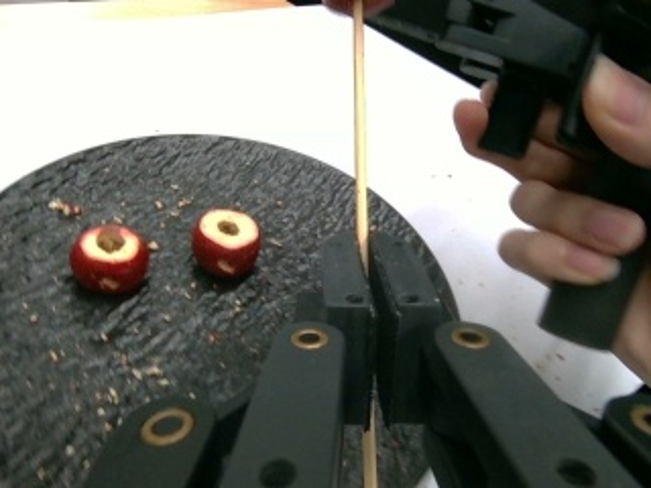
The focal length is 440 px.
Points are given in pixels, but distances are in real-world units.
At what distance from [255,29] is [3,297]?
14.69 inches

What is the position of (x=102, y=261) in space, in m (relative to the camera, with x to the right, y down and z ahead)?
(-0.086, 0.007, 0.168)

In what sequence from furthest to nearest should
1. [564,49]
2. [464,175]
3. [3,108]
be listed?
[464,175], [3,108], [564,49]

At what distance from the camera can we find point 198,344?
6.84 inches

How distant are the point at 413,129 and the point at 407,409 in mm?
329

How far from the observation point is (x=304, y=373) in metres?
0.06

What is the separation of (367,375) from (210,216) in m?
0.14

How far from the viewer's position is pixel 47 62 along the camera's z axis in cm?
30.6

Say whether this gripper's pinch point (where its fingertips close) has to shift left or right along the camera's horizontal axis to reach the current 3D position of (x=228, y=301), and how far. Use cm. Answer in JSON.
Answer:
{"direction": "left", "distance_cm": 4.9}

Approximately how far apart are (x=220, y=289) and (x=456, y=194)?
196 mm

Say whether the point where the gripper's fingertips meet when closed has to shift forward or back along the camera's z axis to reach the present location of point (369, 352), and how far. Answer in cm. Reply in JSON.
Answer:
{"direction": "back", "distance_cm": 3.6}

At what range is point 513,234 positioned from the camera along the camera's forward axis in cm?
15.7

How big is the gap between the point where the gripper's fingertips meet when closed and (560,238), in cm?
7.4

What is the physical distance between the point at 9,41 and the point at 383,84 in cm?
30.6

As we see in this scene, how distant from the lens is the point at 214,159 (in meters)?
0.24

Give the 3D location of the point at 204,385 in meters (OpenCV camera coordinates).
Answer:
(-0.045, 0.052, 0.162)

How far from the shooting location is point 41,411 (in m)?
0.14

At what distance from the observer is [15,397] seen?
13.6cm

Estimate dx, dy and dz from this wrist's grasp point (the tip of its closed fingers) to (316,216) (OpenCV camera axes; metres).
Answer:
(-0.012, -0.023, 0.128)

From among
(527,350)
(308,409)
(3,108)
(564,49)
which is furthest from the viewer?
(3,108)

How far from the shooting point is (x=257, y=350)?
0.18m

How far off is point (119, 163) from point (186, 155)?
0.115 ft

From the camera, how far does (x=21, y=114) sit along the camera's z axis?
258mm

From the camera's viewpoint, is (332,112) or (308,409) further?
(332,112)

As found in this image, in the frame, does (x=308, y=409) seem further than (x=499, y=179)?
No

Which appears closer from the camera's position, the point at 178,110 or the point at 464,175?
the point at 178,110

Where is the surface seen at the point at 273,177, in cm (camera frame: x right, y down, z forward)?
(-3.0, -3.8, 25.1)
